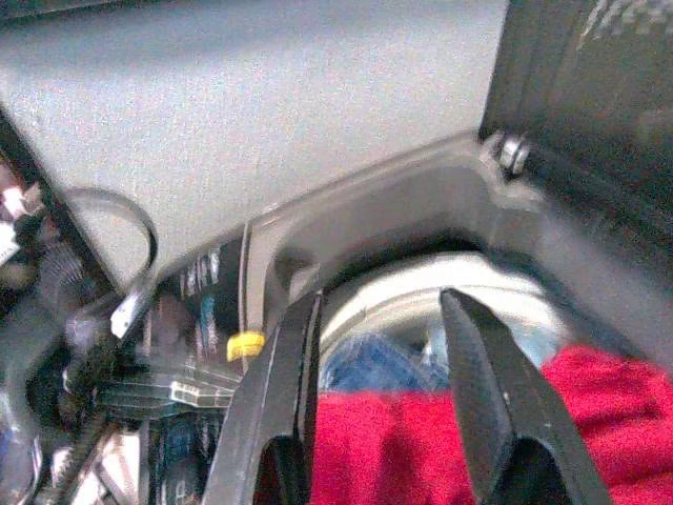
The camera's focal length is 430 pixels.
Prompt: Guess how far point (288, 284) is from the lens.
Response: 39.4 centimeters.

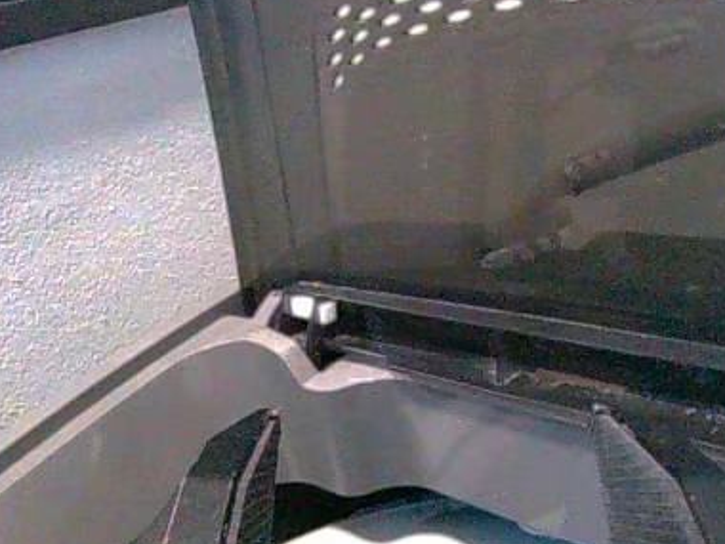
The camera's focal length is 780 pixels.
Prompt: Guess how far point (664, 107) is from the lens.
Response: 26.7 centimeters.

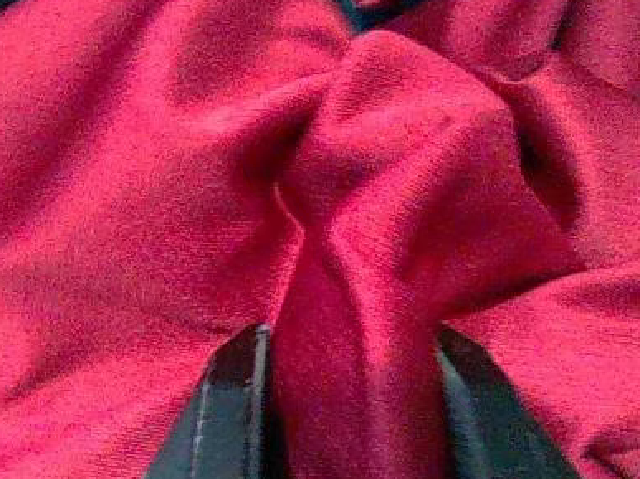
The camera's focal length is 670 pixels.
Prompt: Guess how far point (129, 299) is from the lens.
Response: 10.5 centimeters.

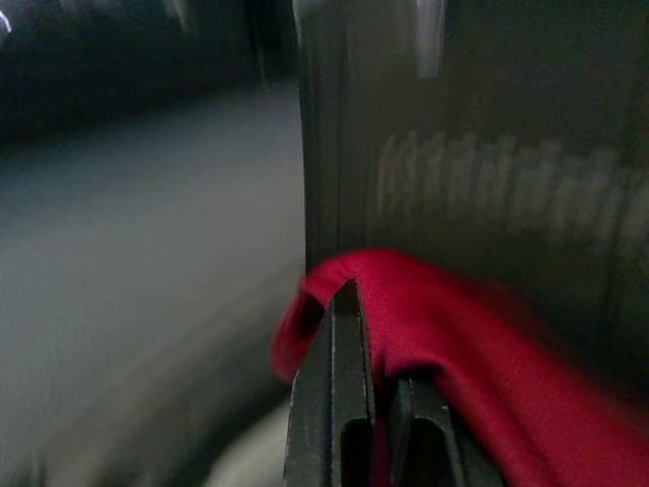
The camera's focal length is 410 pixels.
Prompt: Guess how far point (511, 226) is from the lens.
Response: 27.5 centimeters.

